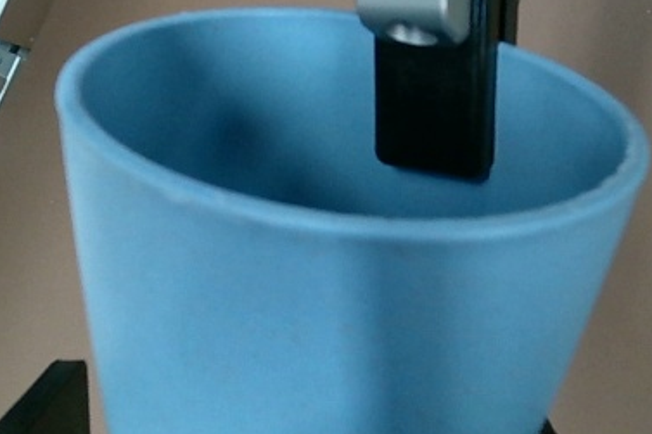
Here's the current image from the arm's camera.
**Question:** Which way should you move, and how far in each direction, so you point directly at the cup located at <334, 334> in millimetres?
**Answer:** Aligning the claw with the cup located at <334, 334> in the gripper frame takes 11mm right and 42mm up.

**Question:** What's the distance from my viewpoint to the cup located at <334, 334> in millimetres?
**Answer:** From the viewpoint of this photo, the cup located at <334, 334> is 86mm away.

